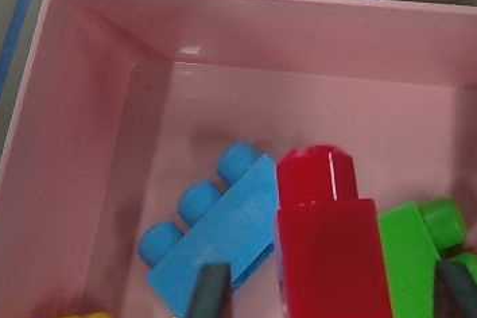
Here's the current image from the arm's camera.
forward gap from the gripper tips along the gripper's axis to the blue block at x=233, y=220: 0.182 m
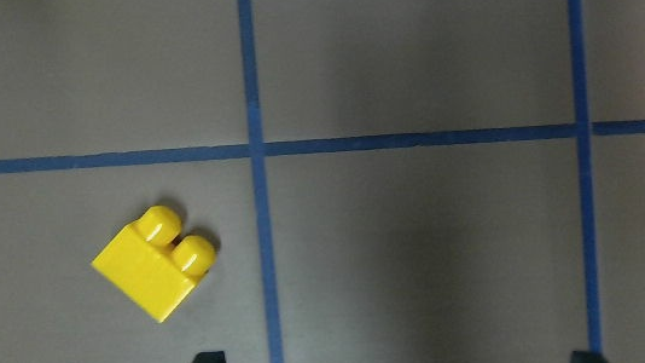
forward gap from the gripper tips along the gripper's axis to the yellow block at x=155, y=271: 0.215 m
